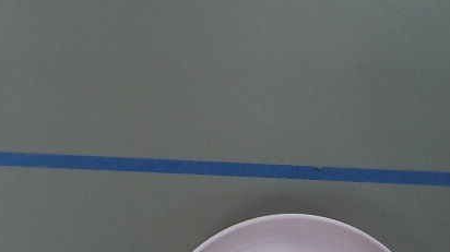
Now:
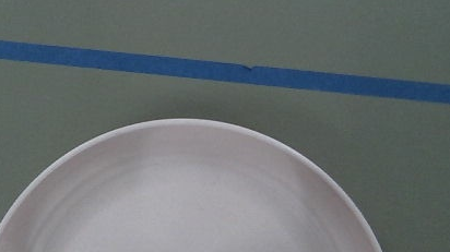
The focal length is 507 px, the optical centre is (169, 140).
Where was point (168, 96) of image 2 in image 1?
[261, 192]
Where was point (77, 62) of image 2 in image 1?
[192, 171]
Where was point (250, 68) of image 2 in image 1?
[319, 168]
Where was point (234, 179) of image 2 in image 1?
out of view
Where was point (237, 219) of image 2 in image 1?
out of view
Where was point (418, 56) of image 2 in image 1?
[437, 154]
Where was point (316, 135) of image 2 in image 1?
[369, 215]
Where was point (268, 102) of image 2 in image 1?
[333, 192]
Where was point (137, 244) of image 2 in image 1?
out of view
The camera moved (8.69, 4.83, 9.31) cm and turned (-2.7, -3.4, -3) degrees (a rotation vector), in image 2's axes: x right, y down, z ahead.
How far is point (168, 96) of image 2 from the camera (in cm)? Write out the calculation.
Same point in image 1: (261, 192)
Lens distortion: small
Corrected for the turn = (261, 192) rotated by (2.7, 3.4, 3) degrees = (290, 174)
Parallax in x = 290 - 168 = 122 px
Pixels from centre = 290 - 169 = 121 px
Depth = (focal length * move right - pixels from centre * move ahead) / parallax = (507 * 8.69 - 121 * 9.31) / 122 = (4405.83 - 1126.51) / 122 = 3279.32 / 122 = 26.9 cm
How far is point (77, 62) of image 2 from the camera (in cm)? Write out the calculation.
Same point in image 1: (192, 171)
Lens distortion: small
Corrected for the turn = (192, 171) rotated by (2.7, 3.4, 3) degrees = (221, 149)
Parallax in x = 221 - 77 = 144 px
Pixels from centre = 221 - 169 = 52 px
Depth = (focal length * move right - pixels from centre * move ahead) / parallax = (507 * 8.69 - 52 * 9.31) / 144 = (4405.83 - 484.12) / 144 = 3921.71 / 144 = 27.2 cm
